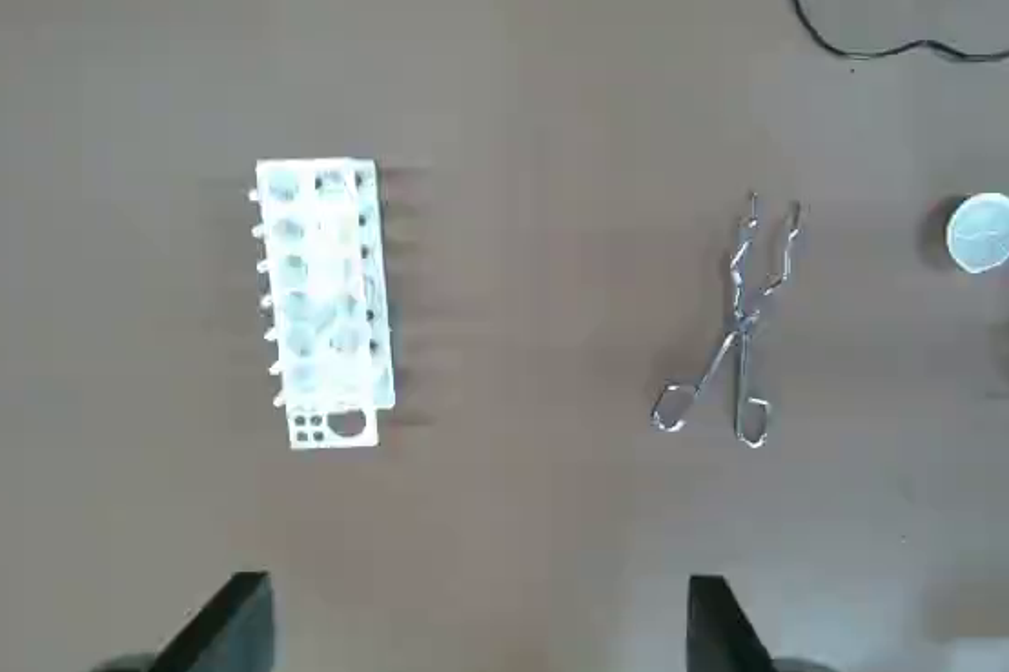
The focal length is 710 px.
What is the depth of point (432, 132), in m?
0.60
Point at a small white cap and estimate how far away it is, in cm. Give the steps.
Position in the image: (982, 235)
Opposite edges: (983, 193), (983, 272)
Apparent size = 272 - 193 = 79 px
Physical size: about 6.8 cm
Distance = focal length * physical size / apparent size = 710 * 6.8 / 79 = 61.1 cm
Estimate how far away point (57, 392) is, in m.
0.65
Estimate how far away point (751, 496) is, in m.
0.69
